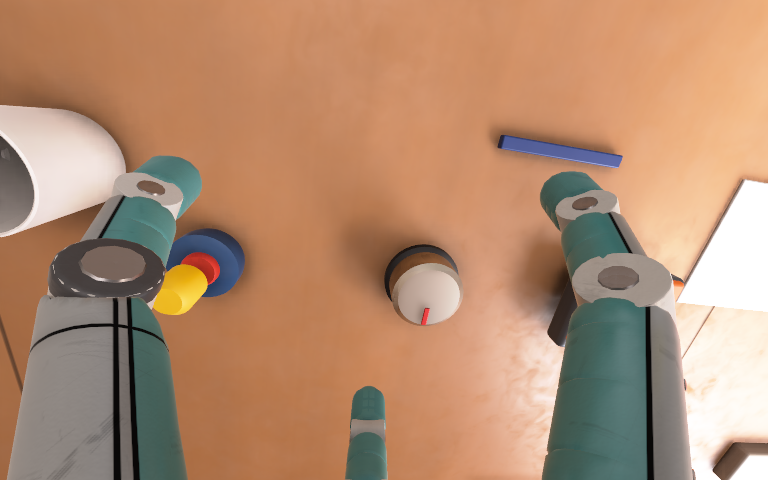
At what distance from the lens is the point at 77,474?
39 millimetres

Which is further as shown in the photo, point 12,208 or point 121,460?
point 12,208

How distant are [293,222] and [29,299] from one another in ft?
1.011

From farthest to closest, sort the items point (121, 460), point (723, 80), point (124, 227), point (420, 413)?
point (420, 413) → point (723, 80) → point (124, 227) → point (121, 460)

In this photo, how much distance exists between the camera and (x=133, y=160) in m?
0.300

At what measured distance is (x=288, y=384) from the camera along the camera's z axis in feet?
1.368

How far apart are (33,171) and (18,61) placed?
0.141 m

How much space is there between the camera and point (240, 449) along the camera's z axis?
45.3cm

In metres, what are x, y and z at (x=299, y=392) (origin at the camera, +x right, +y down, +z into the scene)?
(-0.117, 0.211, 0.424)

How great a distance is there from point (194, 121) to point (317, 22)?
147 mm

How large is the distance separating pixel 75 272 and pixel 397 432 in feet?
1.669

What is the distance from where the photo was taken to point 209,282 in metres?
0.315

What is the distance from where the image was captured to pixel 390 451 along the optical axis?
0.483 metres

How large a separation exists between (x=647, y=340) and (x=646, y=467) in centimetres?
2.1

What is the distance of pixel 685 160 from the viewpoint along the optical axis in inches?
13.81

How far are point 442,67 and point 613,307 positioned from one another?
29.5cm

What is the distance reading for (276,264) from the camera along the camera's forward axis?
0.353 meters

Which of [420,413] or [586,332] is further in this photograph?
[420,413]

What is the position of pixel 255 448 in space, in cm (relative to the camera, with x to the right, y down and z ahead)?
(-19.1, 31.0, 45.5)

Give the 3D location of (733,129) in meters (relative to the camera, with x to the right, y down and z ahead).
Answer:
(0.391, -0.124, 0.343)

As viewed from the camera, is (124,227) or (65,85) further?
(65,85)

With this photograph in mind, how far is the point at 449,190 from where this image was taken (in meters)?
0.339

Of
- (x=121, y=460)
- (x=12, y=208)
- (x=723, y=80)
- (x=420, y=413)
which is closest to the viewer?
(x=121, y=460)
